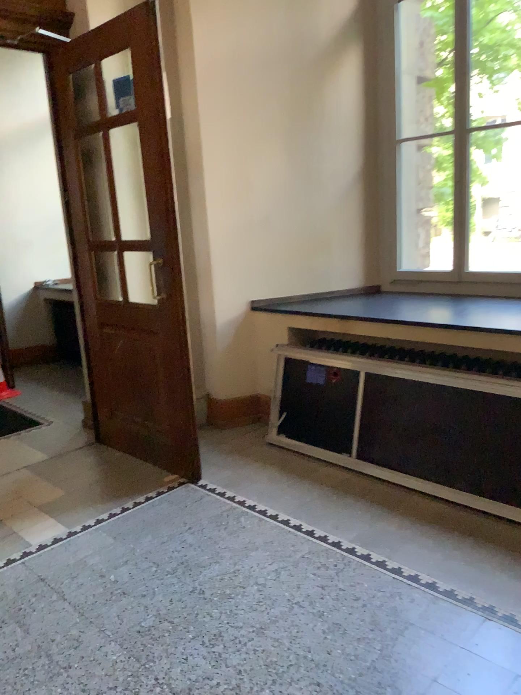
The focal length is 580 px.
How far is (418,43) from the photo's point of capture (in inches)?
169

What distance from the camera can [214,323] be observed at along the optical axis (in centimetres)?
426

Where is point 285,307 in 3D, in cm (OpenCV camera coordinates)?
(18, -24, 417)

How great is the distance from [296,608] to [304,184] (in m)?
2.96

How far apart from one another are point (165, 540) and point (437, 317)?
204cm

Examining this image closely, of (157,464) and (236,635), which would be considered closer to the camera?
(236,635)

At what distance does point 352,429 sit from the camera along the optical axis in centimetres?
356

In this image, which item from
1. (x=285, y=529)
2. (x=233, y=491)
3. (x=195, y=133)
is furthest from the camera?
(x=195, y=133)

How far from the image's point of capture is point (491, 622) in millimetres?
2154

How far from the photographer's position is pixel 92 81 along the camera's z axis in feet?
11.2

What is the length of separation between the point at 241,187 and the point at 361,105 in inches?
43.9

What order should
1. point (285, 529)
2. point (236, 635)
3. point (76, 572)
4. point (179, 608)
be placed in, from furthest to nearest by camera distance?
point (285, 529), point (76, 572), point (179, 608), point (236, 635)

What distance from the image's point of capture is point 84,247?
12.9 feet

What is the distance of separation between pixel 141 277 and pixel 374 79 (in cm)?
226

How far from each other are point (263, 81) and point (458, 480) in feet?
9.48

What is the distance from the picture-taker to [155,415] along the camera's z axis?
367cm

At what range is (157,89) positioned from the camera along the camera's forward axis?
3082mm

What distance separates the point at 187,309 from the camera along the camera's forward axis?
4297 millimetres

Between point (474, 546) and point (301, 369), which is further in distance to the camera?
point (301, 369)

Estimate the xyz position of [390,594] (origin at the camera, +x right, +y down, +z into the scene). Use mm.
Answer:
(529, 1025, 2330)

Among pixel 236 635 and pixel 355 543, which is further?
pixel 355 543

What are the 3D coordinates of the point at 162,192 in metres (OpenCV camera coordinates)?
(-0.53, -0.81, 3.18)

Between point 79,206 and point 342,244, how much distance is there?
1941 millimetres
